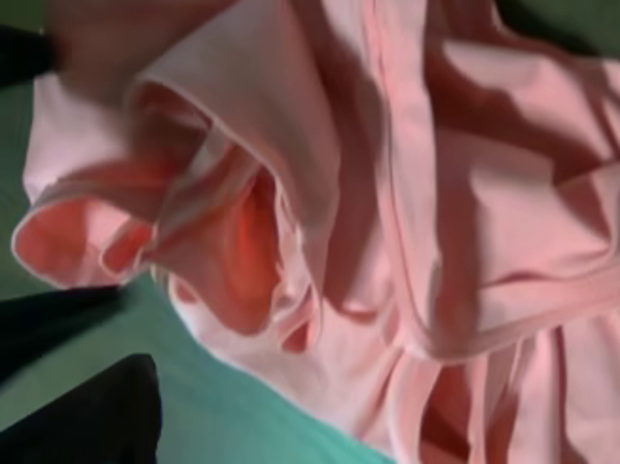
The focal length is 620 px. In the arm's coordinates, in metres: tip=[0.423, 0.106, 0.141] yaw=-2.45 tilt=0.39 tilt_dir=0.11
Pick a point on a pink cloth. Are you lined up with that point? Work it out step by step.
Pink cloth: at (454, 214)
Where the gripper would land: (520, 209)
Error right in the picture ≈ -0.022 m
Error up in the picture ≈ -0.003 m
Picture right, in the arm's axes = (cos(yaw), sin(yaw)) = (cos(-2.45), sin(-2.45)) = (-0.770, -0.638)
Picture up, in the arm's axes = (-sin(yaw), cos(yaw)) = (0.638, -0.770)
Move = error right · picture right + error up · picture up = -0.022 · (-0.770, -0.638) + (-0.003) · (0.638, -0.770) = (0.015, 0.016) m
Goal = tip + move = (0.423, 0.106) + (0.015, 0.016) = (0.438, 0.122) m
Length of the move = √(0.015² + 0.016²) = 0.022 m
Lined up (within 0.02 m)? 0.022 ≥ 0.02, so no
